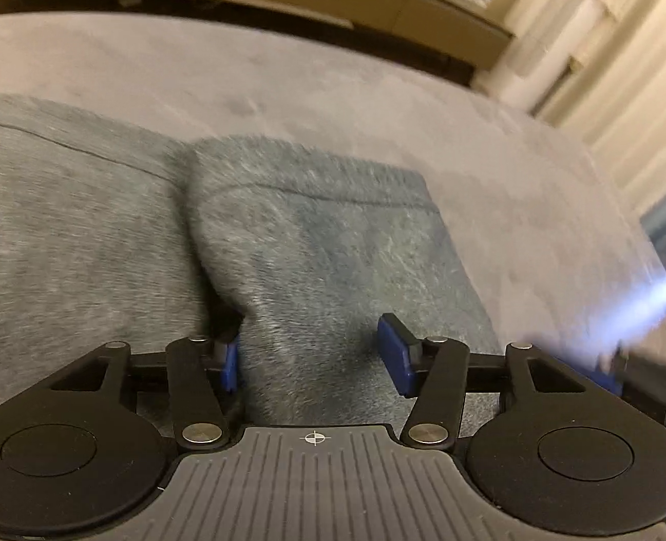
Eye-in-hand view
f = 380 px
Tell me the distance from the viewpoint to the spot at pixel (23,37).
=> Maybe 23.9 centimetres.
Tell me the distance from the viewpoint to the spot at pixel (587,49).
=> Maybe 137.1 centimetres.
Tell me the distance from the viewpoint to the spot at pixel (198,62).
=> Maybe 31.3 centimetres.
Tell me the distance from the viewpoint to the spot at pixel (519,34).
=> Maybe 141.5 centimetres.
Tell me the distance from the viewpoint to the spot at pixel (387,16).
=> Maybe 120.8 centimetres.
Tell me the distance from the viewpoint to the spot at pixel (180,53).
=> Maybe 31.0 centimetres.
